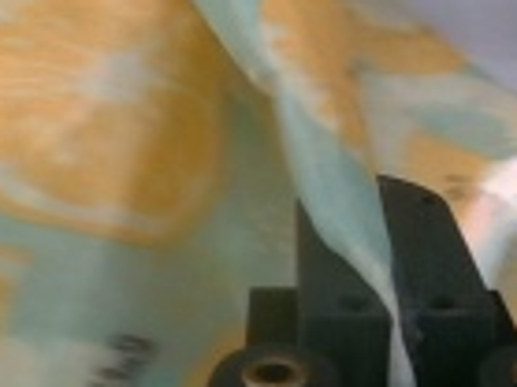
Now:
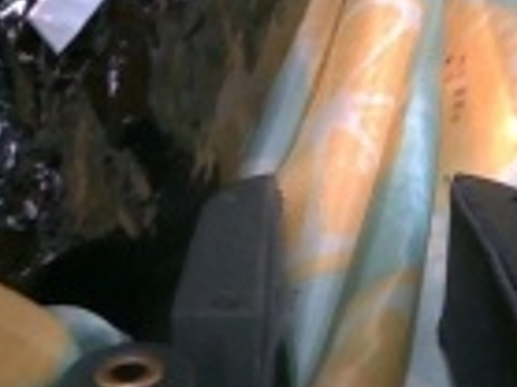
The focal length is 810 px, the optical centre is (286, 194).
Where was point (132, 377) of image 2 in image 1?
on the gripper
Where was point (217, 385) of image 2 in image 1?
on the gripper
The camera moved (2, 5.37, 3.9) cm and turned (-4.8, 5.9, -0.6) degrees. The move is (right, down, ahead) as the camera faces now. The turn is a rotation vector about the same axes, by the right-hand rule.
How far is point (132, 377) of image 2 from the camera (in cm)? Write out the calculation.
Match in image 1: it moves with the camera, so can't triangulate
Depth ≈ 7.0 cm
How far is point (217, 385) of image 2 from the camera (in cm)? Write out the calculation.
Match in image 1: it moves with the camera, so can't triangulate
Depth ≈ 7.3 cm
